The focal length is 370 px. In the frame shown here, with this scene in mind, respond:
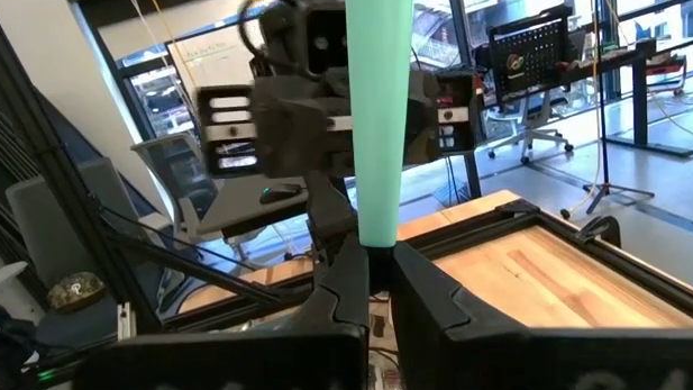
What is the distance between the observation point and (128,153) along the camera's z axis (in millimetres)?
3121

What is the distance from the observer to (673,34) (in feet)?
11.44

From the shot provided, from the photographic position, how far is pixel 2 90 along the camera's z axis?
1.631 ft

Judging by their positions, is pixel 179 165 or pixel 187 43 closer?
pixel 179 165

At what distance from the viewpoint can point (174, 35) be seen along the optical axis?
2980mm

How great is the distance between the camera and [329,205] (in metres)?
0.62

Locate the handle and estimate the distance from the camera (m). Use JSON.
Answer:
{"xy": [377, 239], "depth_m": 0.099}

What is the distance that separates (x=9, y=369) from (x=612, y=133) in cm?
398.7

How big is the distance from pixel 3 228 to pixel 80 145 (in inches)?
33.26

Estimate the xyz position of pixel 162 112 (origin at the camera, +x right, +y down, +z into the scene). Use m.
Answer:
(-1.700, -0.757, 3.355)

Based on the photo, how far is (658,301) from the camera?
43.4 centimetres

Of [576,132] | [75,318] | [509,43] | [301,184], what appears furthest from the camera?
[576,132]

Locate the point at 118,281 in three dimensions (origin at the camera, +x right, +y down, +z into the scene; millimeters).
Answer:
(-374, 142, 597)

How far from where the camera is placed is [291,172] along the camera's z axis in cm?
21.7

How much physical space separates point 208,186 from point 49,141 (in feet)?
5.61

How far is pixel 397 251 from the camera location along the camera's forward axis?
95 mm

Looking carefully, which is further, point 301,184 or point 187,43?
point 187,43

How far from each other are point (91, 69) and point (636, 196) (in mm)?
4075
